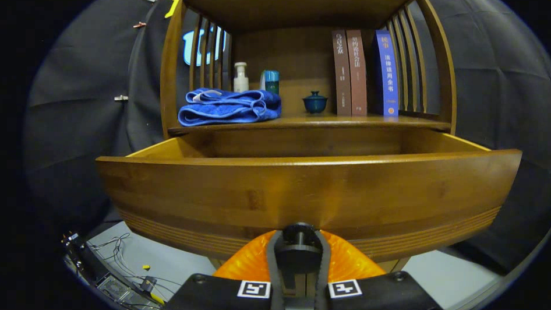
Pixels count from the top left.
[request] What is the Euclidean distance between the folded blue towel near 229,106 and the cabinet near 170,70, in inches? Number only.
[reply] 6.5
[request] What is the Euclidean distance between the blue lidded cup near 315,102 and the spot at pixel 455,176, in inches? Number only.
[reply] 16.5
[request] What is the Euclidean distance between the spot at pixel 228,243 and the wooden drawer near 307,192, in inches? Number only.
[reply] 3.7
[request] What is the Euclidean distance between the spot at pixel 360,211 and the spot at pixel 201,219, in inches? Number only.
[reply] 5.2
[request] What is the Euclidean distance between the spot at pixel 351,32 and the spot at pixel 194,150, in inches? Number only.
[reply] 19.6
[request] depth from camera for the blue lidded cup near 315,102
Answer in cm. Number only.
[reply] 47.9
